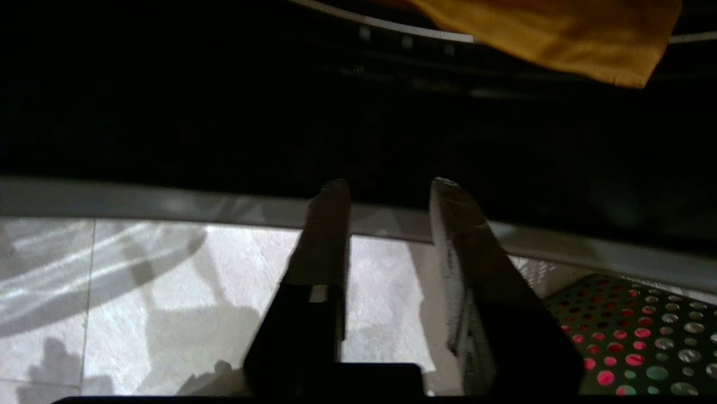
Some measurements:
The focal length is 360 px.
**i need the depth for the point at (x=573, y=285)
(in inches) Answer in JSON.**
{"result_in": 23.2}

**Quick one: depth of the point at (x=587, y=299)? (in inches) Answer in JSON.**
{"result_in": 21.3}

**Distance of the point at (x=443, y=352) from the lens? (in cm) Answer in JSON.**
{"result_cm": 56.8}

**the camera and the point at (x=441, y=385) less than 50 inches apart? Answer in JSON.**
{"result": true}

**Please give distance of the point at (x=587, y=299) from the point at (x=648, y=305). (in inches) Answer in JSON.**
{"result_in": 3.1}

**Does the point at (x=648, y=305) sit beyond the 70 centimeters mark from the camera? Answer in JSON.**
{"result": false}

